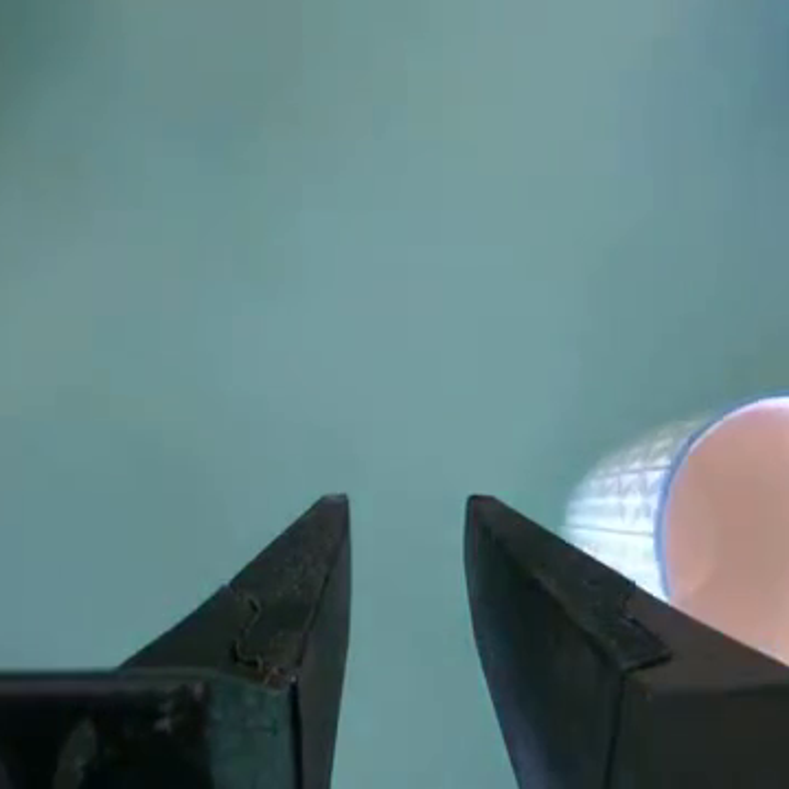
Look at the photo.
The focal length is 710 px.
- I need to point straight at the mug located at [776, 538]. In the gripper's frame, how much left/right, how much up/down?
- 15.0 cm to the right / 8.1 cm down
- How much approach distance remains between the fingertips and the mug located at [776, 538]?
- 13.2 cm
